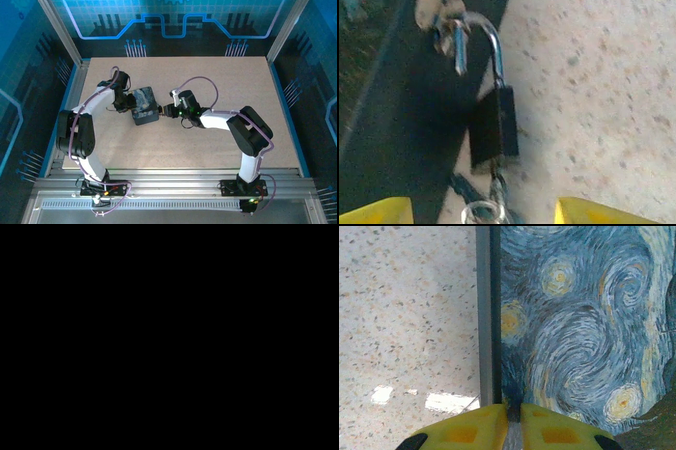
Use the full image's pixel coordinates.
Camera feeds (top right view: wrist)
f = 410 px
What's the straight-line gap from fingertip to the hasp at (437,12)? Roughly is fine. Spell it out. Seventy-seven millimetres
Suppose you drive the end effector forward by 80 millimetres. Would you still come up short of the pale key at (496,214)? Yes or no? No
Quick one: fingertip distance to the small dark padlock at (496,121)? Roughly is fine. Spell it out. Sixty-three millimetres
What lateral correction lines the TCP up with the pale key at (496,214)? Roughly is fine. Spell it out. Six millimetres to the right
